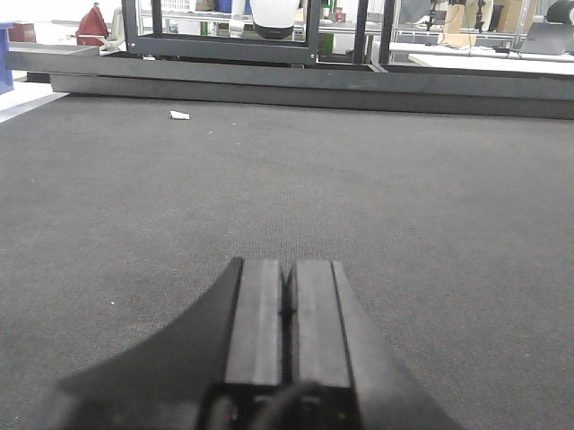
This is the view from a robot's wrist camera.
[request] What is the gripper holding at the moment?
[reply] The gripper doesn't appear to be holding anything, and its fingers look closed together.
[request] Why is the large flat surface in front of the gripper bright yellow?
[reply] The surface isn't yellow; it is dark grey.
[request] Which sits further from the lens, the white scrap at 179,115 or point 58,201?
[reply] white scrap at 179,115
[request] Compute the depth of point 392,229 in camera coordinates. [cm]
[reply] 45.4
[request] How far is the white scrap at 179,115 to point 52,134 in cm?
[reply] 21.3
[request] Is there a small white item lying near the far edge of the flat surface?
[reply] Yes, a small white item lies near the far edge, left of centre.
